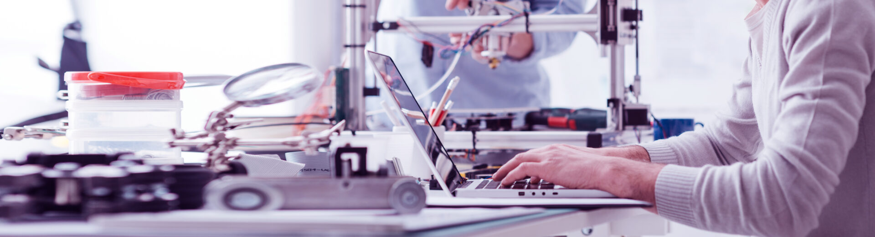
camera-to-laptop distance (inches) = 35.7
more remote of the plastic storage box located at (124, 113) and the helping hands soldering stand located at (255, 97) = plastic storage box
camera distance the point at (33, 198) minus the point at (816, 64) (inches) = -6.0
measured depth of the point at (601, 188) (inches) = 30.9
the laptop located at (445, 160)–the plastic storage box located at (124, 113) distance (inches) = 16.0
